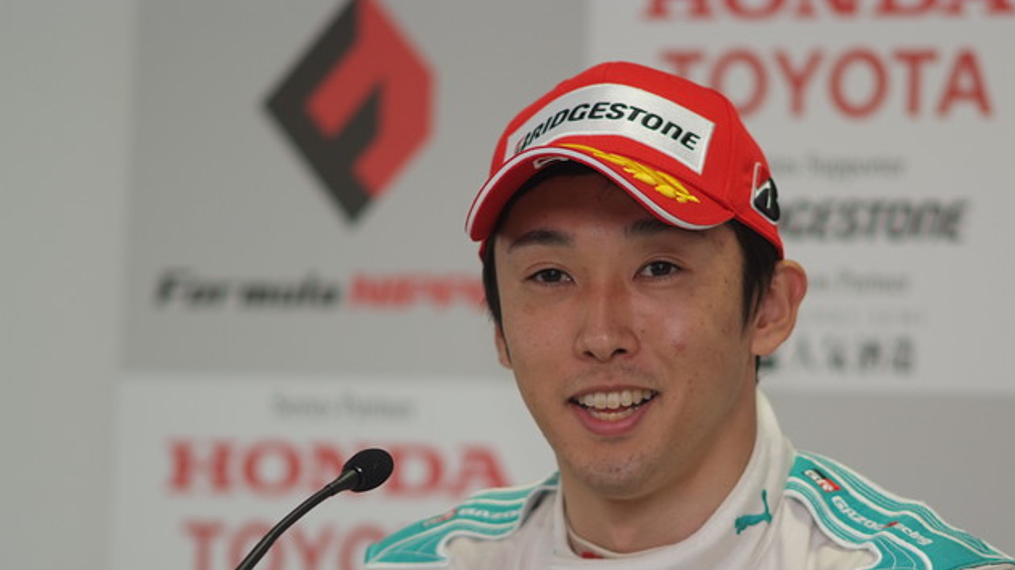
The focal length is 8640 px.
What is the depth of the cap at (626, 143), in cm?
489.0
